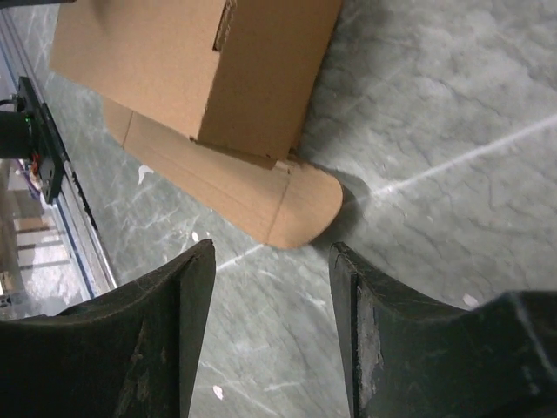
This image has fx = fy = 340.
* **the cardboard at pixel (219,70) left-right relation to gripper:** Left.
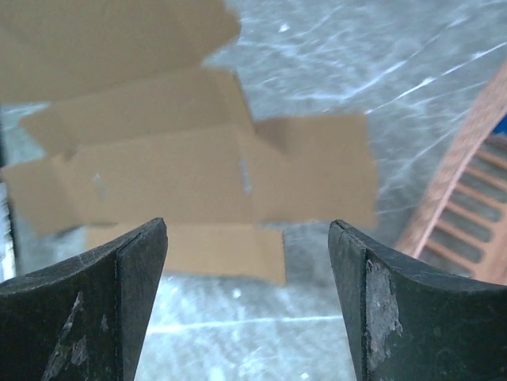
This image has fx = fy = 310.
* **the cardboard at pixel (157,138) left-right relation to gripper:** Left.
